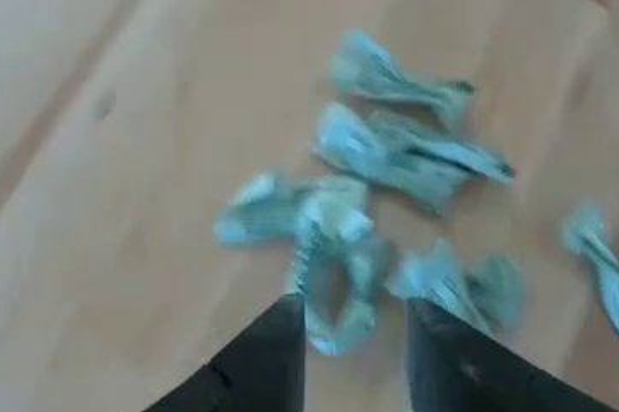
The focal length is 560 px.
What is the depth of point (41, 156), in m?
0.208
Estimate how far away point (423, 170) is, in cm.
21.8
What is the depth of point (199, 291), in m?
0.209
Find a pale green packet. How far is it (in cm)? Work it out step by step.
Pixel: (370, 77)
Edges: (337, 53), (464, 116)
Span in pixels = √((464 - 337)² + (116 - 53)²) = 142 px
Physical span ≈ 6.0 cm
Depth = focal length · physical span / span in pixels = 560 · 6.0 / 142 = 23.7 cm
